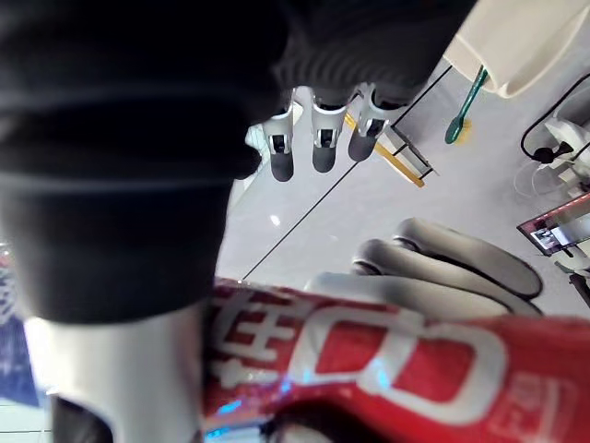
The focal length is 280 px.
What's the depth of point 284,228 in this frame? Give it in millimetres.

854mm

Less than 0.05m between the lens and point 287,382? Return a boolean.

False

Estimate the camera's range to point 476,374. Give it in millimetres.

63mm

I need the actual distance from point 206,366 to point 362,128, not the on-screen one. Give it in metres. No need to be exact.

0.13m

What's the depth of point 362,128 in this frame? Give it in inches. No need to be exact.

6in

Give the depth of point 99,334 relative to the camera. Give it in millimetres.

60mm

